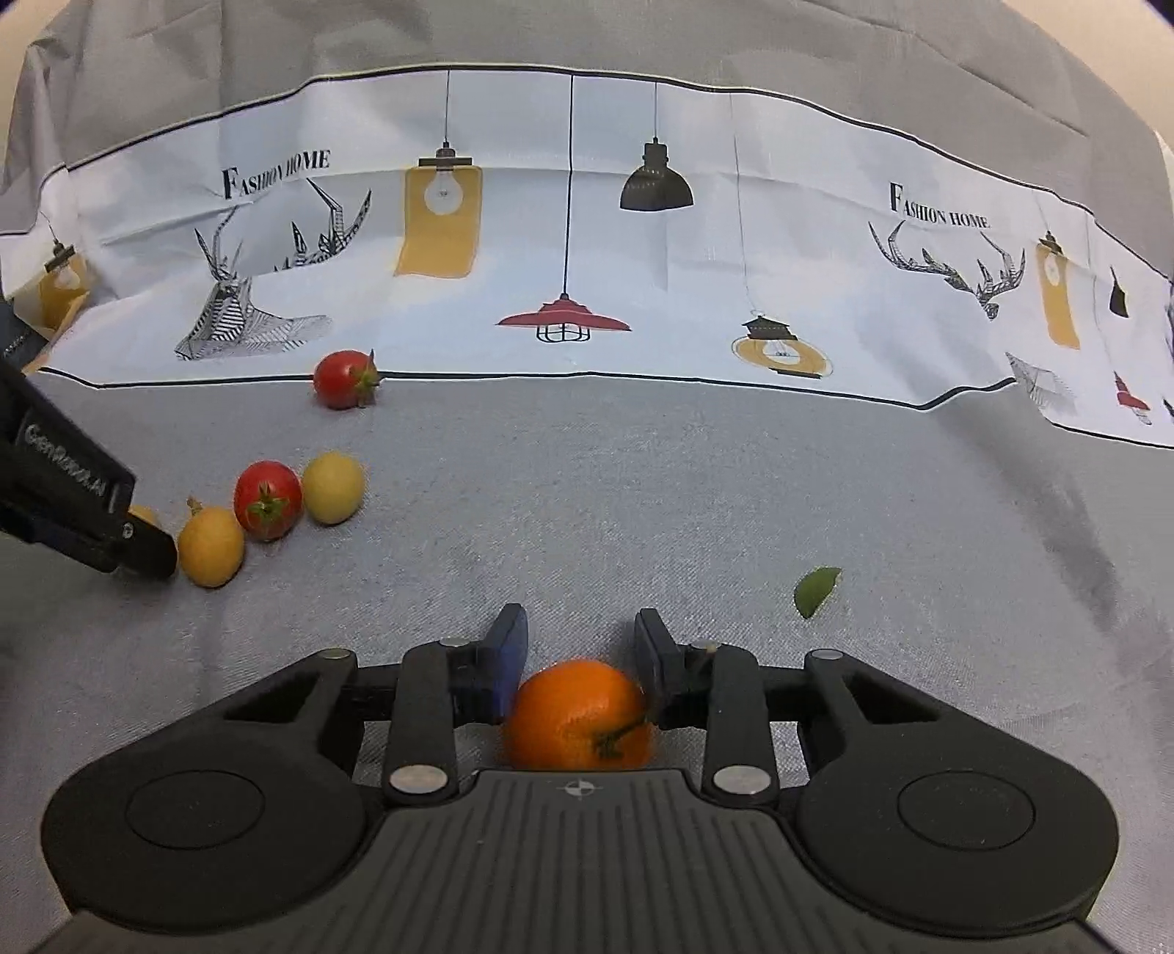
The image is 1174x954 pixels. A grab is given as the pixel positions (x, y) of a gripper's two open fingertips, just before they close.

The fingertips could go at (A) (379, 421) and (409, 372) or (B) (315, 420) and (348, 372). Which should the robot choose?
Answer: B

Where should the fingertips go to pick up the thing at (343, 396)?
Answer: [[299, 390], [401, 402]]

